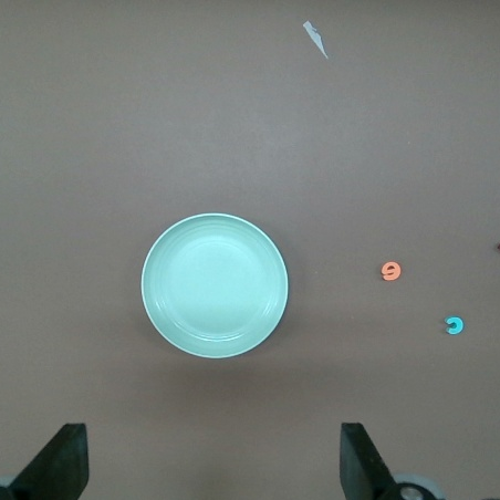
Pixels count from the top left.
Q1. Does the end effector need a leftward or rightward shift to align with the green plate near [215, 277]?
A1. left

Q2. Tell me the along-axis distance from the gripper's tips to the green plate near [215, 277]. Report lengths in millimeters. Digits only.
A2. 432

